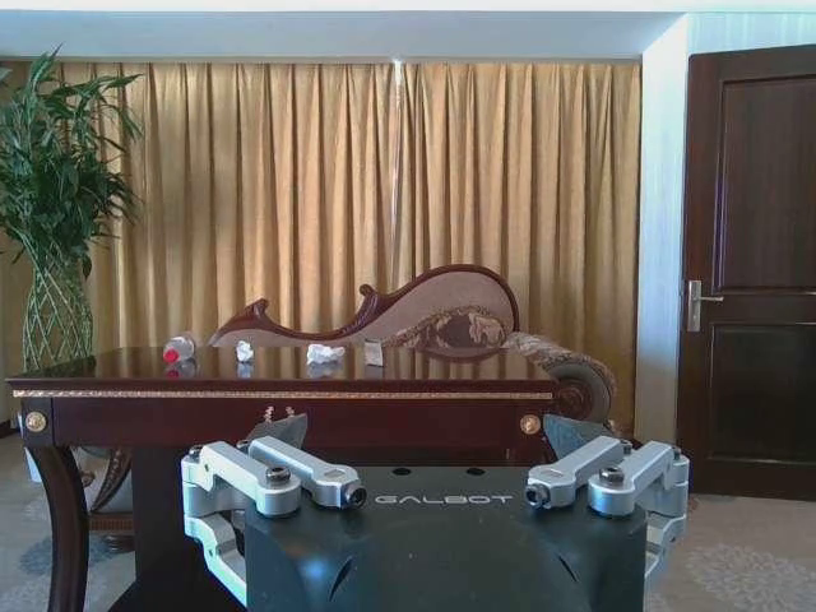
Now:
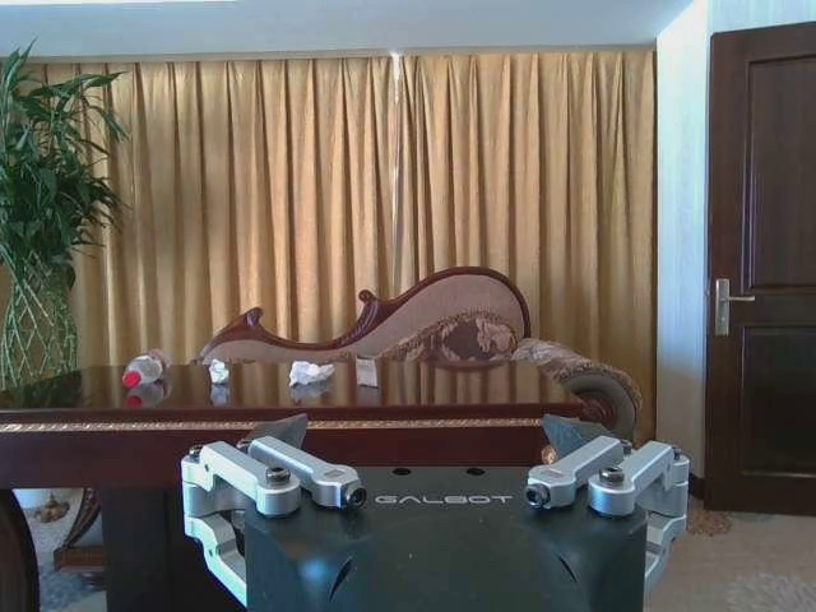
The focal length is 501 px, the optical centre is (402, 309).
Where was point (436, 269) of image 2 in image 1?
[432, 266]
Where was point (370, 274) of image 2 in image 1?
[369, 270]
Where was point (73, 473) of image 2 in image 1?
[124, 433]
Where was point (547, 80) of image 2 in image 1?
[540, 90]
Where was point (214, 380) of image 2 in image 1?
[241, 359]
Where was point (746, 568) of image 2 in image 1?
[706, 539]
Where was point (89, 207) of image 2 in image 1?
[106, 201]
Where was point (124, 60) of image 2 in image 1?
[138, 60]
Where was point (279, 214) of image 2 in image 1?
[284, 211]
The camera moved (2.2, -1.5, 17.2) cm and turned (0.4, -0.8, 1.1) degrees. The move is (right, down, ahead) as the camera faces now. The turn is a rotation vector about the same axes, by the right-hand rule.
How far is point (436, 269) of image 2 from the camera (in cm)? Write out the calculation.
Match in image 1: (432, 266)
Lens distortion: small
With the camera's turn undone = (432, 266) rotated by (-0.4, 0.8, -1.1) degrees = (438, 269)
Shift in x = 438 − 436 = 2 px, too small to triangulate
Depth by eye ≈ 303.8 cm
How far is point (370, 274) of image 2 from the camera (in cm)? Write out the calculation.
Match in image 1: (369, 270)
Lens distortion: small
With the camera's turn undone = (369, 270) rotated by (-0.4, 0.8, -1.1) degrees = (375, 274)
Shift in x = 375 − 370 = 5 px, too small to triangulate
Depth by eye ≈ 297.2 cm
